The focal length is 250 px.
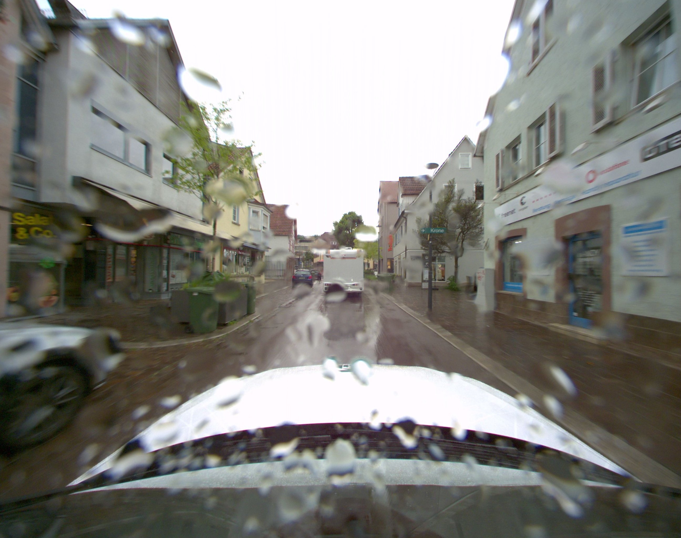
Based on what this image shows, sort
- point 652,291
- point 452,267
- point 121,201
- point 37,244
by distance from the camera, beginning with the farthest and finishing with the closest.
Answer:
point 452,267 > point 121,201 > point 37,244 > point 652,291

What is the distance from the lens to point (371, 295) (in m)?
14.2

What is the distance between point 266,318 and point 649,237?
8.75 metres

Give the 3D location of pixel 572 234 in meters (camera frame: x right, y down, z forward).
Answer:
(5.25, -0.75, 5.88)

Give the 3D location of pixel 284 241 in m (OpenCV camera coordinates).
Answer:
(-8.10, -3.46, 33.76)

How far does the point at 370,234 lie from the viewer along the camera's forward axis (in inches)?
1204

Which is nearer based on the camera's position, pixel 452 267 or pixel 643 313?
pixel 643 313

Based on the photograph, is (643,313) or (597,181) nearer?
(643,313)

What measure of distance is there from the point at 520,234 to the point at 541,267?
1.38 m

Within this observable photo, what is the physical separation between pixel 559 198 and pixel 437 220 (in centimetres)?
1122

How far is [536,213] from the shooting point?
6876 mm

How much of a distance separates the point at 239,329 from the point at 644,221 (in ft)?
27.8

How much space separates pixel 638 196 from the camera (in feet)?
14.2

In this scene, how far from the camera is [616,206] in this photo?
185 inches

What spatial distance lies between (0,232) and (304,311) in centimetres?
754

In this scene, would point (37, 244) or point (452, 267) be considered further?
point (452, 267)

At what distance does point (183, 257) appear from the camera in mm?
12483

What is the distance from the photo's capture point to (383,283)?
58.4 feet

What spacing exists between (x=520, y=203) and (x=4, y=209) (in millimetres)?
13198

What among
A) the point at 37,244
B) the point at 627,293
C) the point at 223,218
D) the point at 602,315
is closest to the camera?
the point at 627,293

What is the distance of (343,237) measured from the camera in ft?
124

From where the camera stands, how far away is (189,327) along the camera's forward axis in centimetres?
589

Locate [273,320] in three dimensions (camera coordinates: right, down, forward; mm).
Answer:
(-2173, 1583, 7671)
